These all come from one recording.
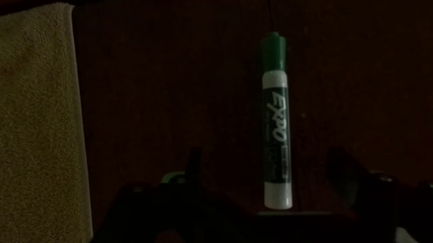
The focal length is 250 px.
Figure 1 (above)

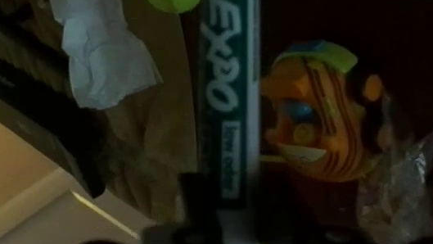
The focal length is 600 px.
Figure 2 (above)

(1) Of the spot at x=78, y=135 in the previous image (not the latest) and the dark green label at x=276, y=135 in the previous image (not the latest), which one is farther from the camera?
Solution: spot at x=78, y=135 in the previous image (not the latest)
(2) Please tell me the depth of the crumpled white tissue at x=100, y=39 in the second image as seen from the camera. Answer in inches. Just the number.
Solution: 26.1
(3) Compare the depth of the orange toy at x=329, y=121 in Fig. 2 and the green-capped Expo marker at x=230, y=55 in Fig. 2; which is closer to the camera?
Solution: green-capped Expo marker
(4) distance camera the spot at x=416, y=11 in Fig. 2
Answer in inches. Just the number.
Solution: 17.4
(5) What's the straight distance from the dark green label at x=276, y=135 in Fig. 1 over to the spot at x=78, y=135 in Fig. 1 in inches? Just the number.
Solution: 6.6
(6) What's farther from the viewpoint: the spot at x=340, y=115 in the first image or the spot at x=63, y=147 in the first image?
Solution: spot at x=63, y=147 in the first image
